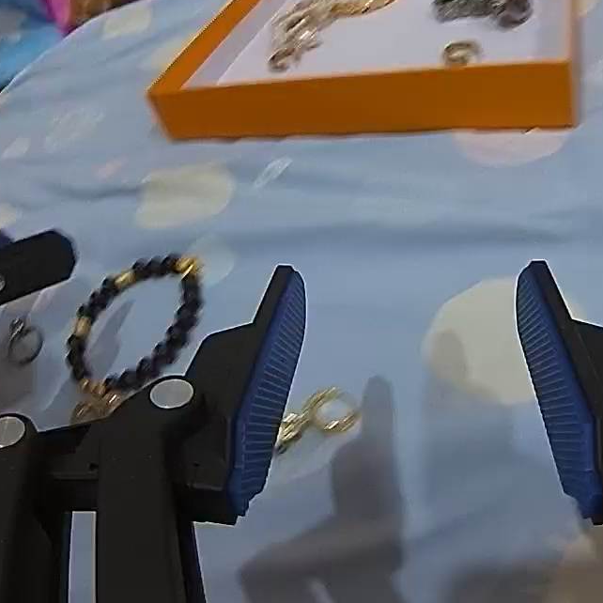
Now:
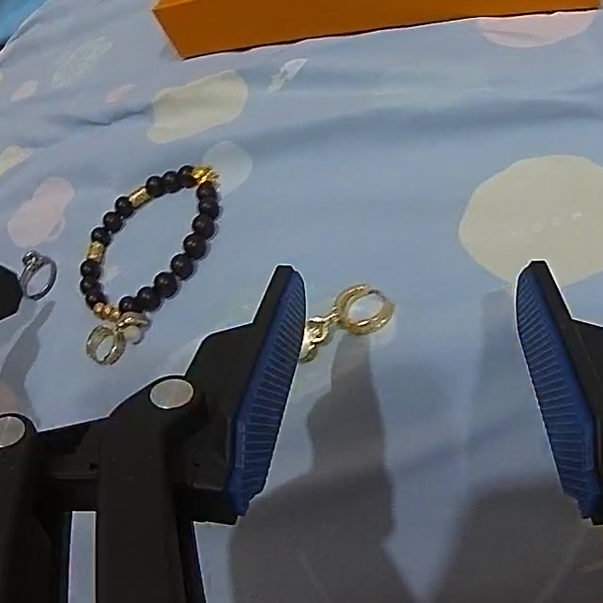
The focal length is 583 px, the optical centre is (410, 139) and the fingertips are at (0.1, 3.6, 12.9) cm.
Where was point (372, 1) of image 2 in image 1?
[357, 106]
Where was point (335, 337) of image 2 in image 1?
[306, 434]
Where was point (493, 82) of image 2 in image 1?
[466, 200]
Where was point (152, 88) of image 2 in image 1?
[142, 169]
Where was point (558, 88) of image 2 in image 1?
[527, 210]
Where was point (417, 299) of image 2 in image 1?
[383, 405]
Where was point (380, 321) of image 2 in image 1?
[347, 424]
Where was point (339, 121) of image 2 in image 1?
[320, 226]
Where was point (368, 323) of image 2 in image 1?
[336, 425]
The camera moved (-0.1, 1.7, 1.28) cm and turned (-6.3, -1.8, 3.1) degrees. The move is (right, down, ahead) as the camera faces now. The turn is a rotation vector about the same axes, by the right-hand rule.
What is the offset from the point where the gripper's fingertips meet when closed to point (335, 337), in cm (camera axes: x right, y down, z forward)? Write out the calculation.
Same point in image 1: (306, 434)
Lens distortion: too large to triangulate
Estimated depth: about 14.6 cm
Right of the camera: about -2.0 cm
Down from the camera: about 5.2 cm
Offset = (right, down, depth) - fingertips = (-2.0, 5.2, 14.6) - (0.1, 3.6, 12.9) = (-2.1, 1.6, 1.7) cm
Would closing now pinch that exact spot? no
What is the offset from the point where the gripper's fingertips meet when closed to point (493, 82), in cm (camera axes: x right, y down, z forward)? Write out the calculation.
Same point in image 1: (466, 200)
Lens distortion: small
Corrected for the turn = (466, 200) rotated by (6.3, 1.8, -3.1) degrees = (486, 132)
Parallax in y = 132 - 82 = 50 px
Pixels from centre = 132 - 139 = -7 px
Depth = (focal length * move down - pixels from centre * move ahead) / parallax = (583 * 1.7 - (-7) * 1.28) / 50 = (991.1 - (-8.96)) / 50 = 1000.06 / 50 = 20.0 cm
Right of the camera = (x - centre x) * depth / focal length = (493 - 410) * 20.0 / 583 = 2.8 cm
Down from the camera = (y - centre y) * depth / focal length = (82 - 139) * 20.0 / 583 = -2.0 cm
Offset = (right, down, depth) - fingertips = (2.8, -2.0, 20.0) - (0.1, 3.6, 12.9) = (2.7, -5.6, 7.1) cm
Would closing now pinch that exact spot? no
